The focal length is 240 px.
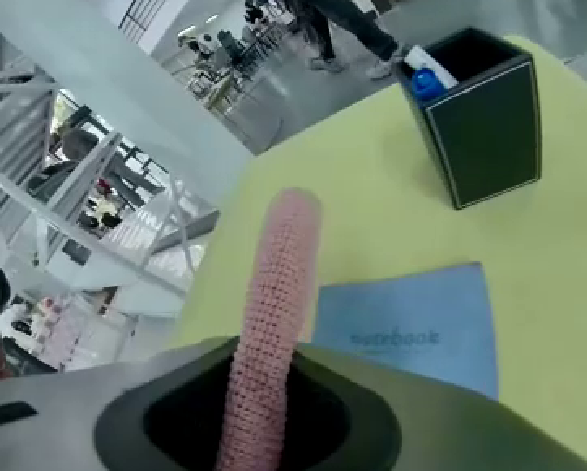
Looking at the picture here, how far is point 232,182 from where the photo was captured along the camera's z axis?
97.3 centimetres

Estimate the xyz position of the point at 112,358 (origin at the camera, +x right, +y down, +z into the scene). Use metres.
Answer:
(-1.900, 1.375, 2.103)

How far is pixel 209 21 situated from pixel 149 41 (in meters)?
1.698

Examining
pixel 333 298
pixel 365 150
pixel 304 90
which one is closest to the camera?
pixel 333 298

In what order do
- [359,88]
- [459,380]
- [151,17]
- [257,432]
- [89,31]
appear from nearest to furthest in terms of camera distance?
1. [257,432]
2. [459,380]
3. [89,31]
4. [359,88]
5. [151,17]

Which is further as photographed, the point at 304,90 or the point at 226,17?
the point at 226,17

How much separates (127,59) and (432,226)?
1064mm

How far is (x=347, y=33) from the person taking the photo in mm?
1942

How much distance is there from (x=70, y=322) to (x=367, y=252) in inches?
98.33

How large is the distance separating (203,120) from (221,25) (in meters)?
5.707

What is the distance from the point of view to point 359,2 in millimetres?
1648

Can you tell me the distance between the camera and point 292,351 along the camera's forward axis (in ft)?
0.291

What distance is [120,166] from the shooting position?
279.2 centimetres

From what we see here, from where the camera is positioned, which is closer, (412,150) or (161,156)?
(412,150)

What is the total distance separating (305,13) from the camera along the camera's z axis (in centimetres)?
205.1

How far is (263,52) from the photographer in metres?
4.078

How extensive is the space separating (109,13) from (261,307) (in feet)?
25.663

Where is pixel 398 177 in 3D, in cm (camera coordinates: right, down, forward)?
(11.6, -6.2, 26.2)

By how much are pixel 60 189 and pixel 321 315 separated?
0.941 m

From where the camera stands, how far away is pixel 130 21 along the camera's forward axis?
394.5 centimetres

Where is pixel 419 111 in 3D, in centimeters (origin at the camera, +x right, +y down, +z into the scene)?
(8.5, -8.0, 14.6)

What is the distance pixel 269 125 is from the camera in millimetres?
1782

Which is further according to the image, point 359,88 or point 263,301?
point 359,88
